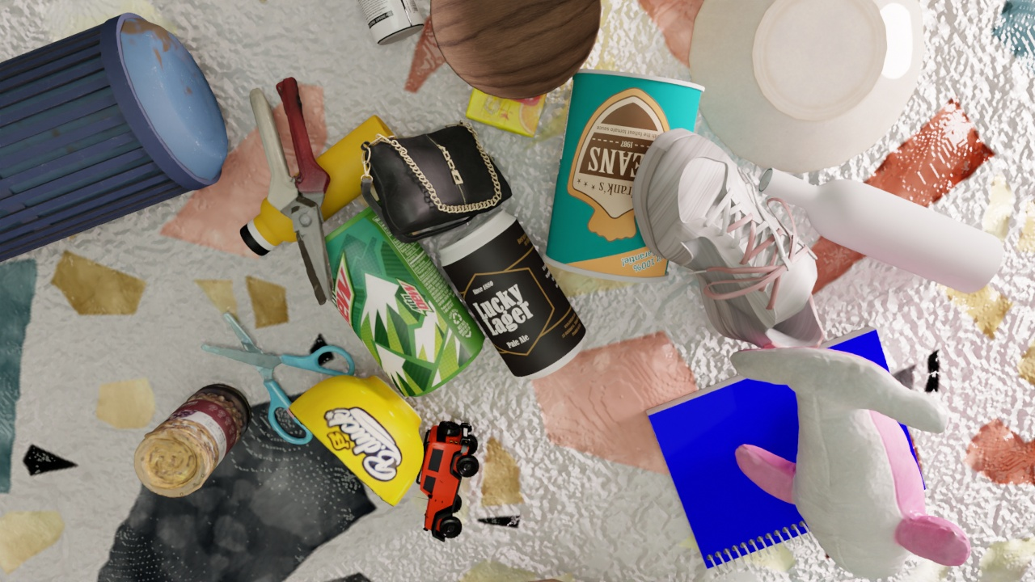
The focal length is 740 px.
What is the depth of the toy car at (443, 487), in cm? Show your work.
Edge pixels: (462, 422), (440, 540)
Physical span ≈ 10.5 cm
Apparent span = √((462 - 440)² + (540 - 422)²) = 120 px
Distance from the camera = focal length × physical span / apparent span = 740 × 10.5 / 120 = 64.8 cm
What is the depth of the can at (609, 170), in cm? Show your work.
Edge pixels: (640, 75), (606, 278)
Physical span ≈ 15.8 cm
Apparent span = √((640 - 606)² + (278 - 75)²) = 206 px
Distance from the camera = focal length × physical span / apparent span = 740 × 15.8 / 206 = 56.8 cm
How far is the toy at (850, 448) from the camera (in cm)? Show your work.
Edge pixels: (732, 355), (966, 560)
Physical span ≈ 24.8 cm
Apparent span = √((966 - 732)² + (560 - 355)²) = 311 px
Distance from the camera = focal length × physical span / apparent span = 740 × 24.8 / 311 = 59.0 cm
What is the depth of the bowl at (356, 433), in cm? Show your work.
Edge pixels: (313, 385), (415, 481)
Physical span ≈ 11.5 cm
Apparent span = √((415 - 313)² + (481 - 385)²) = 140 px
Distance from the camera = focal length × physical span / apparent span = 740 × 11.5 / 140 = 60.8 cm
